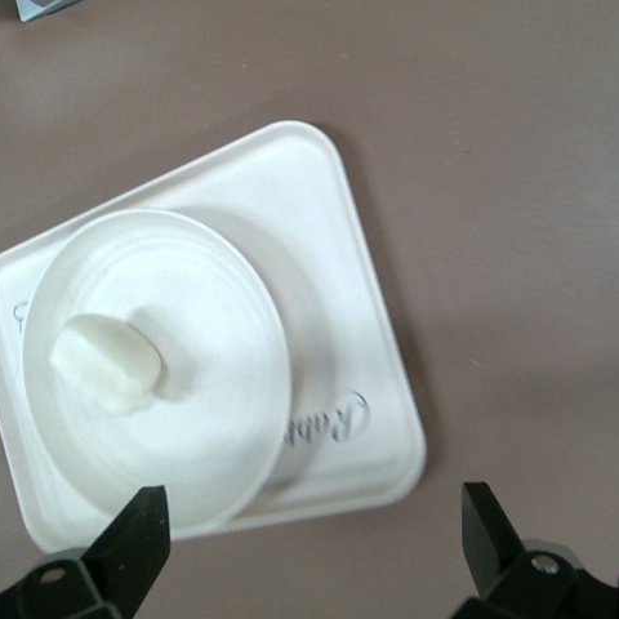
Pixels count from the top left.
If the bun @ (106, 363) gets towed away from the middle of the image, which side goes first, right or left?
Answer: Left
Measuring the gap starting at the gripper and ending at the bun @ (106, 363), which direction would the ruler point, from the camera's view, left or right?
Answer: Left
